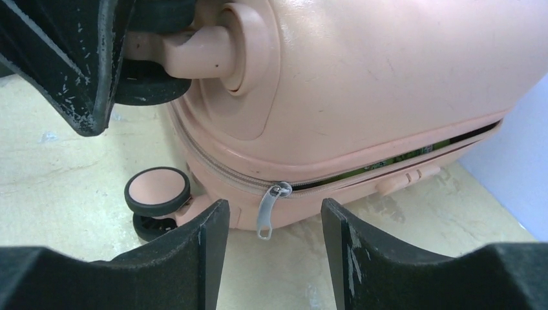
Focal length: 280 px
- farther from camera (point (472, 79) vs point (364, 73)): Point (472, 79)
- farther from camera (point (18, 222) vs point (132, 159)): Point (132, 159)
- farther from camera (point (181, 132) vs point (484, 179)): Point (484, 179)
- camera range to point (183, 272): 0.076 metres
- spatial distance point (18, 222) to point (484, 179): 0.584 metres
